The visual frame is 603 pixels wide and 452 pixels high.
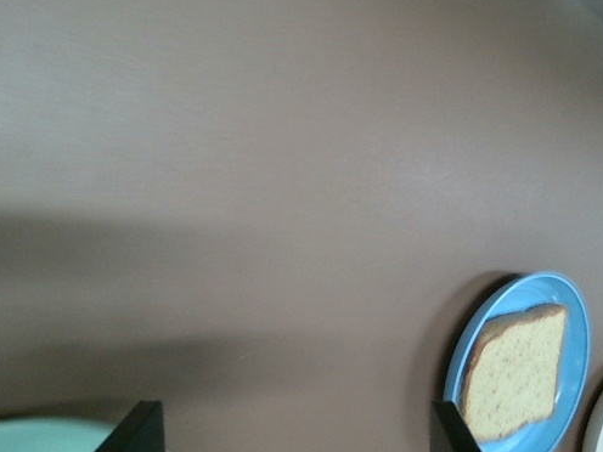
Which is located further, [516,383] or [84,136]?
[516,383]

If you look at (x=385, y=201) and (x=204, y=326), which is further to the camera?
(x=385, y=201)

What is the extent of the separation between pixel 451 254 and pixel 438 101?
0.123m

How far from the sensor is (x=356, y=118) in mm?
319

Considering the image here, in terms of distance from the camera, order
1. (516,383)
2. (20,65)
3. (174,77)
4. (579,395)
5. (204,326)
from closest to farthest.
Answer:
(20,65) < (174,77) < (204,326) < (516,383) < (579,395)

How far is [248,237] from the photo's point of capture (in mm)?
289

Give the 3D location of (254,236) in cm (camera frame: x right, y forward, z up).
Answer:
(-2.8, 29.1, -0.6)

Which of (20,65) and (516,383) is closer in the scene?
(20,65)

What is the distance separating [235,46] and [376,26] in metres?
0.105

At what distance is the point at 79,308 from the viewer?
246 millimetres

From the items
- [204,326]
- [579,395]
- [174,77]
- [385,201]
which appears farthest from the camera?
[579,395]

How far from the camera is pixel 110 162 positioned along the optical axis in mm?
246

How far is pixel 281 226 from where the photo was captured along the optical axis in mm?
299

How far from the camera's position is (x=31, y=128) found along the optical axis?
22.7cm

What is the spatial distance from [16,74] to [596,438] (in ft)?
2.043

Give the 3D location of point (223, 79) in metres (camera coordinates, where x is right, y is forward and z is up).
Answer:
(-0.044, 0.270, 0.083)

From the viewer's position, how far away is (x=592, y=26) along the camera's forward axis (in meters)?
0.442

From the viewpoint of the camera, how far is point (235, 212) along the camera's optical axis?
28.3 cm

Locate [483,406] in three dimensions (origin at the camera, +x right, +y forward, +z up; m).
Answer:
(0.154, 0.387, -0.153)

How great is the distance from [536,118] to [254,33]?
278 mm

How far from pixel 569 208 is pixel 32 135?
18.07 inches

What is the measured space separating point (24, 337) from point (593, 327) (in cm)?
54.6

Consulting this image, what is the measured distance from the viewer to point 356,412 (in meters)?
0.349
